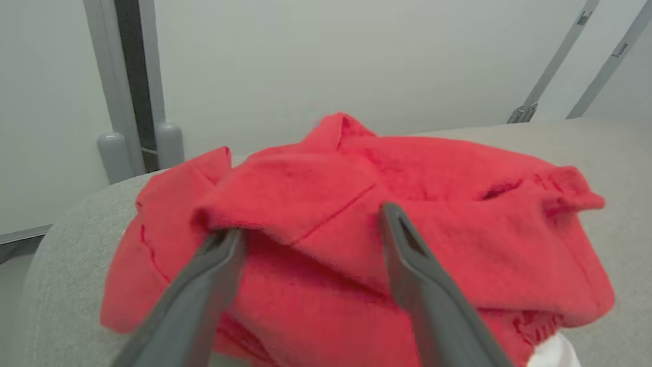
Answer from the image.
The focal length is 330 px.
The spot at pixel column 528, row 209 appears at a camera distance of 12.3 centimetres.
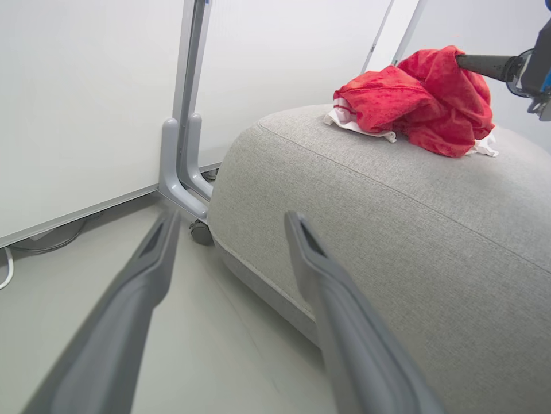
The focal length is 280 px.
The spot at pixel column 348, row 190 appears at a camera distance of 34.9 centimetres.
